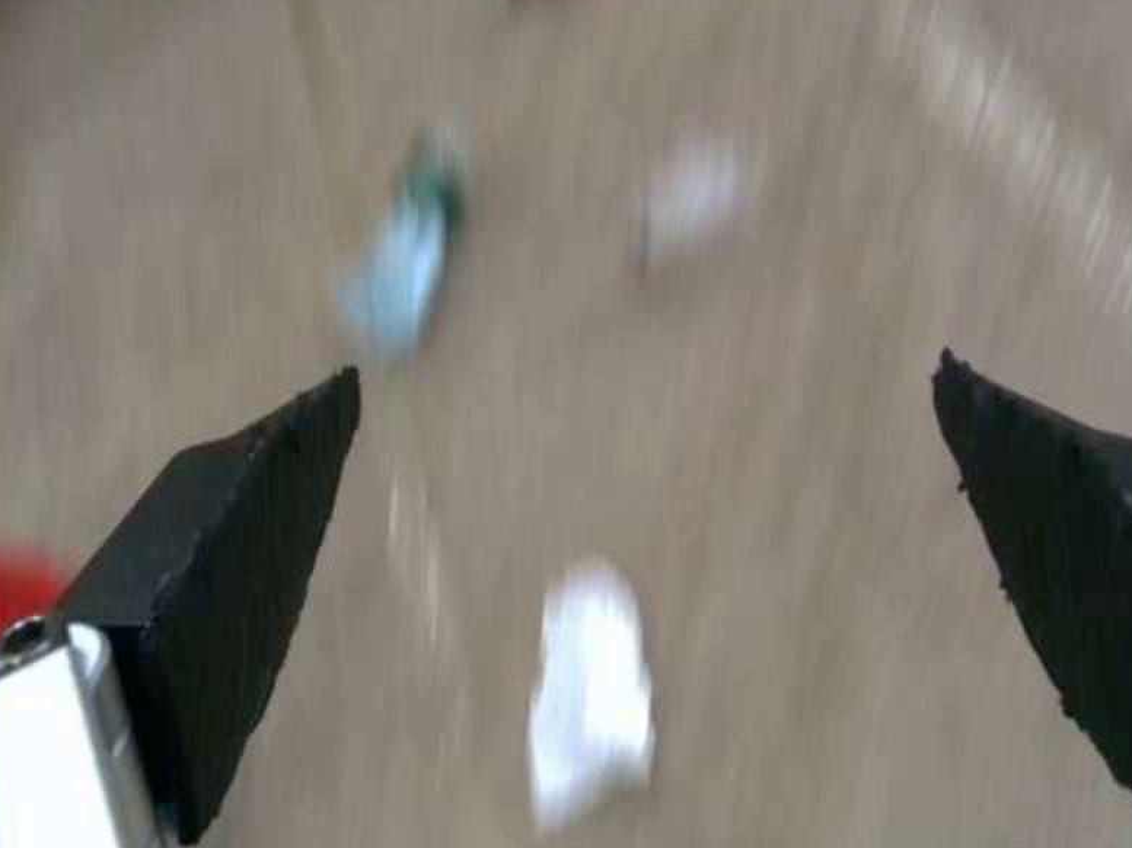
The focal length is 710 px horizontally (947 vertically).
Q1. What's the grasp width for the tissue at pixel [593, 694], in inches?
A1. 3.3in

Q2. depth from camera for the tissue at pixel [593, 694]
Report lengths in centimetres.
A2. 47.3cm

